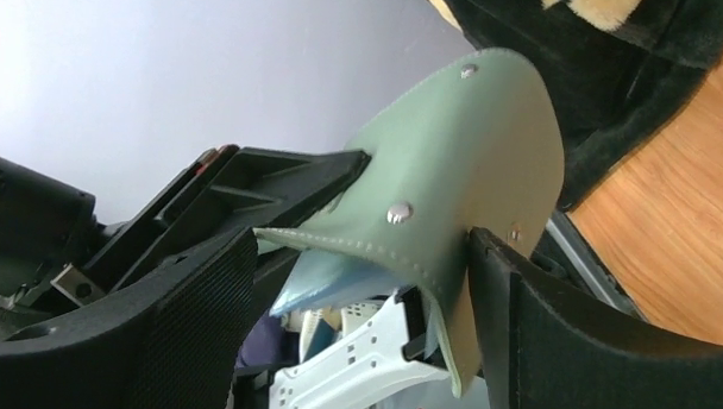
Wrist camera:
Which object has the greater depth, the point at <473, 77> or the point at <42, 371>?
point at <473, 77>
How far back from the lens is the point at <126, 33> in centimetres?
54.2
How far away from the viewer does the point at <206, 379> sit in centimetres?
11.0
